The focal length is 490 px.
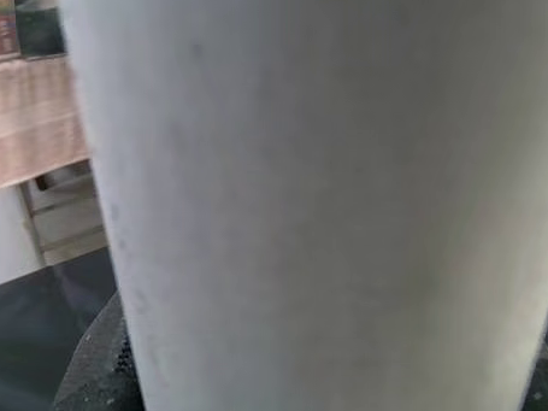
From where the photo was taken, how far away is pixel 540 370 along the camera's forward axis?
0.068m

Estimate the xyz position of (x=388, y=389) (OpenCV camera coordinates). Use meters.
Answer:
(0.013, 0.021, 0.057)

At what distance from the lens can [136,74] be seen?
0.042 m

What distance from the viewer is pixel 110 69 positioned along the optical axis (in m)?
0.043

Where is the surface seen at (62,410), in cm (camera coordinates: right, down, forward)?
(-2.7, 2.6, 6.1)

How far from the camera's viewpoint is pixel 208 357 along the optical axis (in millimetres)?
56

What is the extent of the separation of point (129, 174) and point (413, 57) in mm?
29

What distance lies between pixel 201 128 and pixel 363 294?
0.023 meters

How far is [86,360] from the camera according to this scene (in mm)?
67

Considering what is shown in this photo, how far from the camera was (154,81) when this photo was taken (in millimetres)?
42

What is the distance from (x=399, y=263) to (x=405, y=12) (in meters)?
0.023

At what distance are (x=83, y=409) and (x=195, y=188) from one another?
35 millimetres

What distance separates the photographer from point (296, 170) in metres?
0.043

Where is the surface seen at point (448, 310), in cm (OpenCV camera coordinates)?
(1.8, 1.1, 5.3)

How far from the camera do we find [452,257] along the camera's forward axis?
0.049 meters

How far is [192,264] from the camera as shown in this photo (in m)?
0.050

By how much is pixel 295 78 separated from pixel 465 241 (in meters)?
0.024
